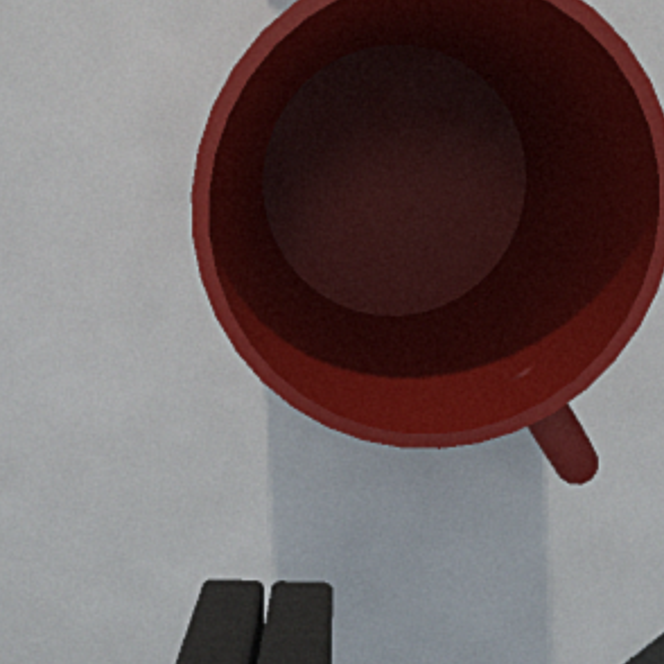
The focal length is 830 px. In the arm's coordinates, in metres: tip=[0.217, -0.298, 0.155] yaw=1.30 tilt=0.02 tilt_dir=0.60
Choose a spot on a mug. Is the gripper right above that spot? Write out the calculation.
Mug: at (437, 204)
Going straight down, the gripper lands at: (308, 346)
Offset right in the image ≈ 0.038 m
Offset up in the image ≈ 0.046 m
Image right, in the arm's axes = (cos(yaw), sin(yaw)) = (cos(1.30), sin(1.30)) = (0.267, 0.964)
Image up, in the arm's axes = (-sin(yaw), cos(yaw)) = (-0.964, 0.267)
Move = offset right * image right + offset up * image up = 0.038 * (0.267, 0.964) + 0.046 * (-0.964, 0.267) = (-0.034, 0.049) m
Target = tip + move = (0.217, -0.298) + (-0.034, 0.049) = (0.183, -0.249) m
Distance to move = sqrt((-0.034)^2 + 0.049^2) = 0.060 m
Lined up (within 0.02 m)? 0.060 >= 0.02, so no
